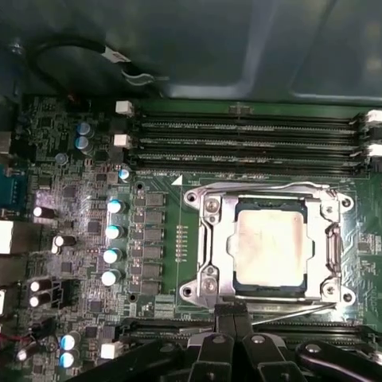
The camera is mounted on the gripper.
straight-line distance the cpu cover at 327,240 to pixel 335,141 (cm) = 6
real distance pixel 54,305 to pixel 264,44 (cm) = 17
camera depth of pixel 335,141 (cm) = 19
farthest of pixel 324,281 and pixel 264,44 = pixel 324,281
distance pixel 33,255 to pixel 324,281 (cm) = 17
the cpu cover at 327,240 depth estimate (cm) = 18
